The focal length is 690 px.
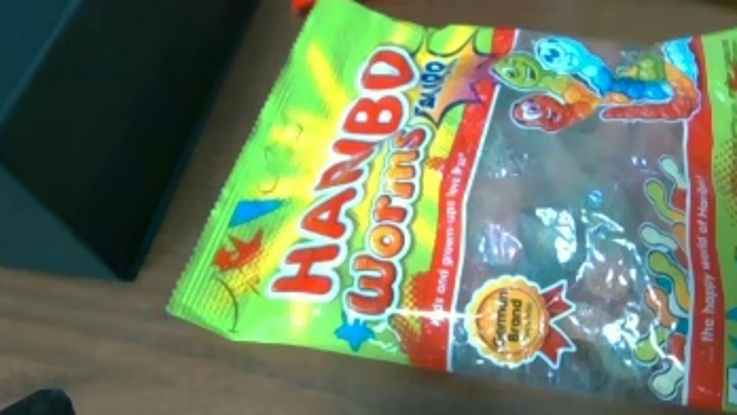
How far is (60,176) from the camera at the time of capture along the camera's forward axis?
20.7cm

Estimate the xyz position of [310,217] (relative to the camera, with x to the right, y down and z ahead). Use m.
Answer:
(-0.019, 0.003, 0.229)

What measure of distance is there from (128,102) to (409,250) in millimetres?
109

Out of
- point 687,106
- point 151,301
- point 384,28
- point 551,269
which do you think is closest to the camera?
point 551,269

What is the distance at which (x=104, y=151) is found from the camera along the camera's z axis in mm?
225

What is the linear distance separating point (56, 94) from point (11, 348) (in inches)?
3.76

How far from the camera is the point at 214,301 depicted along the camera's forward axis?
0.222 metres

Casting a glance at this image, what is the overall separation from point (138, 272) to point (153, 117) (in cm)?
5.5

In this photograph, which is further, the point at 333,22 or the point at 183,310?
the point at 333,22

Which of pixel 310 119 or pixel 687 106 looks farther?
pixel 310 119

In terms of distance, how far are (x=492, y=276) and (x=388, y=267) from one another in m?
0.032

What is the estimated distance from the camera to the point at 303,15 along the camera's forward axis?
30.8 centimetres

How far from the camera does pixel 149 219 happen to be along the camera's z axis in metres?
0.255

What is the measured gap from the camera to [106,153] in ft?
0.744

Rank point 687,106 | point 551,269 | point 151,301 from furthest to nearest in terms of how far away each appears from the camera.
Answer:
1. point 151,301
2. point 687,106
3. point 551,269

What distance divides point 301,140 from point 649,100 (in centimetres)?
11.9

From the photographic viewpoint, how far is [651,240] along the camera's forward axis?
19.4 centimetres

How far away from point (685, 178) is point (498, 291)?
0.067m

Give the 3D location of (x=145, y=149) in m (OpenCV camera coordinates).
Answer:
(-0.079, -0.021, 0.248)

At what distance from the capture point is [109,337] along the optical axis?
0.236 meters

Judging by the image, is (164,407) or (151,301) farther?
(151,301)

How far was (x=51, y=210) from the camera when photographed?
0.204 meters

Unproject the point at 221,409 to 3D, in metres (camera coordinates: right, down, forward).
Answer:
(-0.045, 0.062, 0.215)
